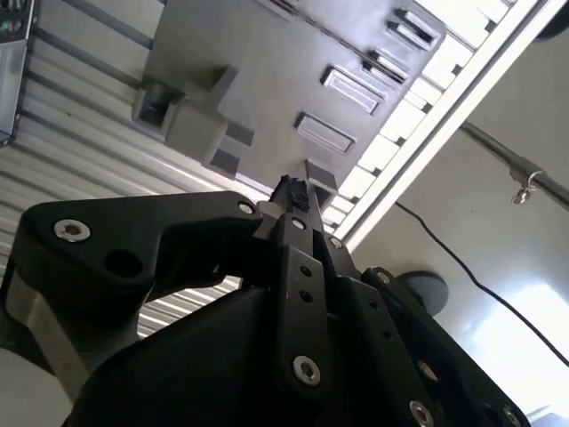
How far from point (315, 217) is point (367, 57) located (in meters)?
0.221

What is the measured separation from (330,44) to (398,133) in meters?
0.111

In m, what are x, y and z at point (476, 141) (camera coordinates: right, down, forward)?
(0.327, -0.120, 0.590)

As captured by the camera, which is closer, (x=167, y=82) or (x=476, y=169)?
(x=167, y=82)

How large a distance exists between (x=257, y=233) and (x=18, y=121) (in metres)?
0.348

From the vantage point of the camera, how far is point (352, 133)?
340mm

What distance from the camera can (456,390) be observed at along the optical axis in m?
0.081

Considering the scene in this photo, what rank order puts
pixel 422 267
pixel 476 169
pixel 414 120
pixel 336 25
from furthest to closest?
1. pixel 422 267
2. pixel 476 169
3. pixel 414 120
4. pixel 336 25

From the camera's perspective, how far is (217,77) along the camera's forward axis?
313mm

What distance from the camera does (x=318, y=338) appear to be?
72 millimetres

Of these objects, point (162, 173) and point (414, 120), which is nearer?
point (414, 120)

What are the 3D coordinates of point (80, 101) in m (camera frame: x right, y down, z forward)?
(-0.192, -0.105, 0.329)

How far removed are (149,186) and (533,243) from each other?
61.83 inches

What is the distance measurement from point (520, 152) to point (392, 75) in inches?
45.34

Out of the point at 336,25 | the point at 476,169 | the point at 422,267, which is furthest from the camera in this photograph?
the point at 422,267

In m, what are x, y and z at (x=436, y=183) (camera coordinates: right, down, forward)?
(0.548, -0.105, 1.259)

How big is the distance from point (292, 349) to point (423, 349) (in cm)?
4.7

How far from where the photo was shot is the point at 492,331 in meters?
1.724

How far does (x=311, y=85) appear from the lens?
1.036ft

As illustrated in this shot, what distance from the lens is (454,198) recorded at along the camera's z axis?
1295mm

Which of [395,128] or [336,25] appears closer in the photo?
[336,25]

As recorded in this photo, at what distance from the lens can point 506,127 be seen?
115.1cm

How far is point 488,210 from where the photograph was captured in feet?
4.352
